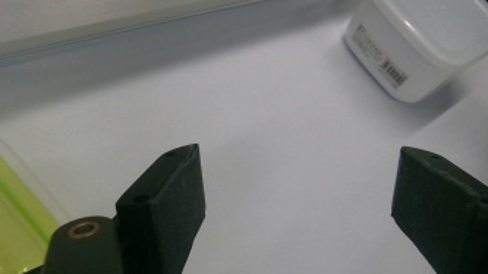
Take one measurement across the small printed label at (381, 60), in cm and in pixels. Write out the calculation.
True size ≈ 6.6 cm
Edges: (355, 31), (402, 83)
Apparent size = √((402 − 355)² + (83 − 31)²) = 70 px
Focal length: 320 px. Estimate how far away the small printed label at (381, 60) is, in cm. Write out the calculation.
Distance = focal length × true size ÷ apparent size = 320 × 6.6 ÷ 70 = 30.2 cm
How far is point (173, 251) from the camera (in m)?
0.083
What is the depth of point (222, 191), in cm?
21.7
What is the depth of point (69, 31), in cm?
21.7
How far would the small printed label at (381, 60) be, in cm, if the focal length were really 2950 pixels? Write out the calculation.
Distance = focal length × true size ÷ apparent size = 2950 × 6.6 ÷ 70 = 278.1 cm
